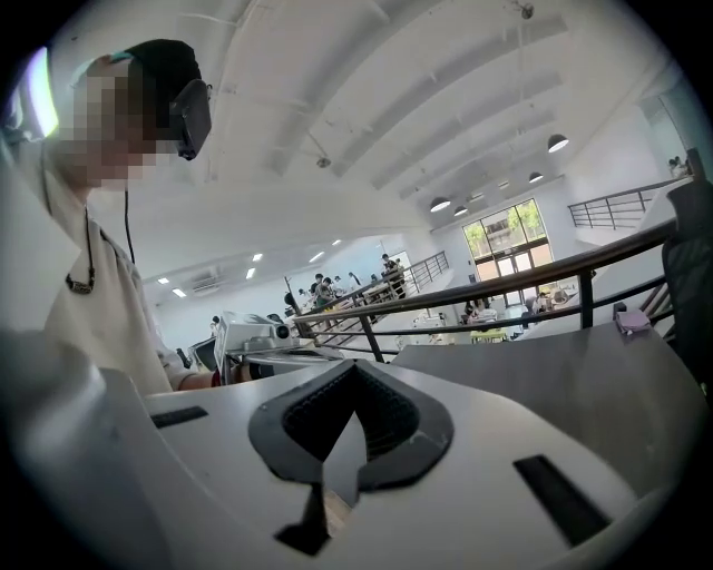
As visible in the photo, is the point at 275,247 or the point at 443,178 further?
the point at 443,178

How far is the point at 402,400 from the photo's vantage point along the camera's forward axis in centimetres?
6.8

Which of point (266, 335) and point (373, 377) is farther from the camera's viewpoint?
point (266, 335)

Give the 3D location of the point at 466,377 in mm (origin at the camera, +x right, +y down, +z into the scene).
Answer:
(447, 404, 560)

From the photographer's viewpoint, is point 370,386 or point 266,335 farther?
point 266,335

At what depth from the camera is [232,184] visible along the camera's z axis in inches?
82.52

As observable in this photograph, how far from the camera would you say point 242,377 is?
169 millimetres

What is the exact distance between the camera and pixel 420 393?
6.8cm

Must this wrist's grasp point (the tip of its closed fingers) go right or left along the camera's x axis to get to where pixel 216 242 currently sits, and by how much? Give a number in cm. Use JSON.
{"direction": "left", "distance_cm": 193.3}

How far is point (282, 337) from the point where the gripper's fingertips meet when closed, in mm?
146

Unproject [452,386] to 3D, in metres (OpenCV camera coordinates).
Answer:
(0.047, 0.053, 0.068)

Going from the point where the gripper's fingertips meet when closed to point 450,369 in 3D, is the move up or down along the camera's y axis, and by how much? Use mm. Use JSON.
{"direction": "down", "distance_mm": 357}

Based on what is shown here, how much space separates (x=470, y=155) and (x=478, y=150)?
0.245 metres

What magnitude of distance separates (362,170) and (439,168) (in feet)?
7.367

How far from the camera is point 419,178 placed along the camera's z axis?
420.7 cm

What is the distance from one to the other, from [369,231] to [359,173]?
139.8 centimetres

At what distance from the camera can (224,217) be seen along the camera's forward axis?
6.588ft

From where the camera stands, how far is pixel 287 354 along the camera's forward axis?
19.0 centimetres

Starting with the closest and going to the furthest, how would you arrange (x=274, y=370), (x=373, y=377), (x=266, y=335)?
(x=373, y=377), (x=274, y=370), (x=266, y=335)

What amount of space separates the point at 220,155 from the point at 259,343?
281.1cm

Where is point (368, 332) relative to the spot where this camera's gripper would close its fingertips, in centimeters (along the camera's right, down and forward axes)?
(10.5, 40.5, 130.4)

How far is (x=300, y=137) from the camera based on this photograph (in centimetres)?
202.8

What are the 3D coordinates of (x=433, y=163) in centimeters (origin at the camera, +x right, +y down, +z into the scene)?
(199.3, -300.6, 363.2)

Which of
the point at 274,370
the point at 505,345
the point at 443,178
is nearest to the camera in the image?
the point at 274,370

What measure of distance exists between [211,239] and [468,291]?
2864 mm

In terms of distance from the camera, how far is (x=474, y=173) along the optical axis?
408.6cm

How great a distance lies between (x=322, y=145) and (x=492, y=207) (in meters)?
5.870
